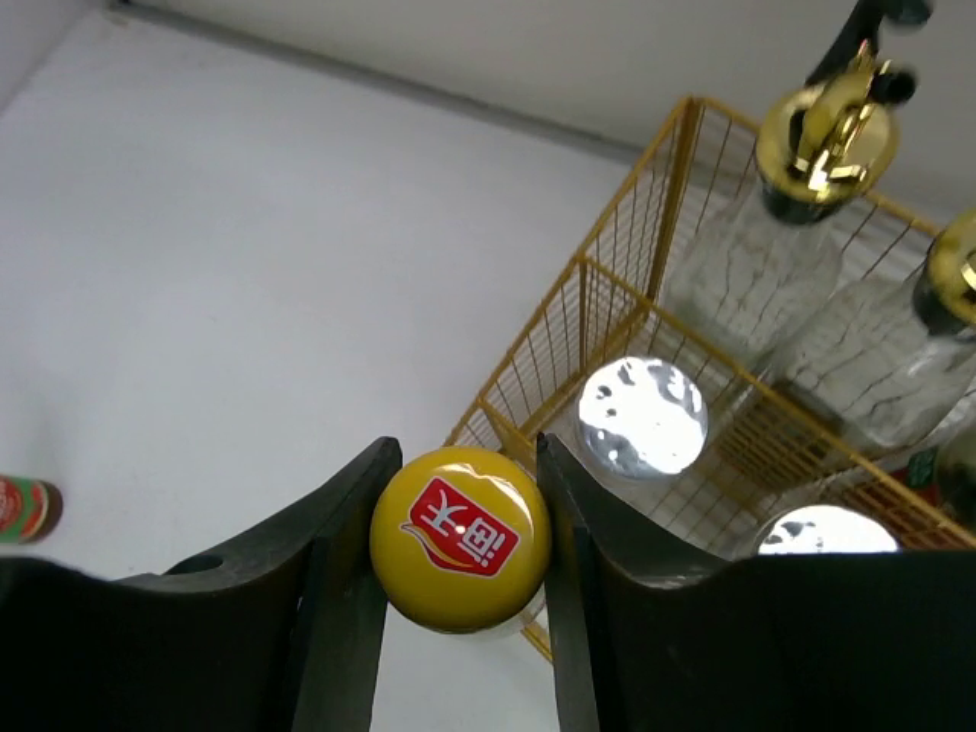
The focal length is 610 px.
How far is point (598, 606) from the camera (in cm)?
6.1
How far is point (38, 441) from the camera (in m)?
0.525
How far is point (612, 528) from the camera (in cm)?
8.7
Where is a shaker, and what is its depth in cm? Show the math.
Pixel: (642, 415)
Opposite edges: (577, 417), (706, 417)
Span in pixels = 706 − 577 = 129 px
Real span ≈ 5.5 cm
Depth = focal length × real span / span in pixels = 610 × 5.5 / 129 = 26.0 cm
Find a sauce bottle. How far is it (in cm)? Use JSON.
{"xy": [459, 537], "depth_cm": 10.1}
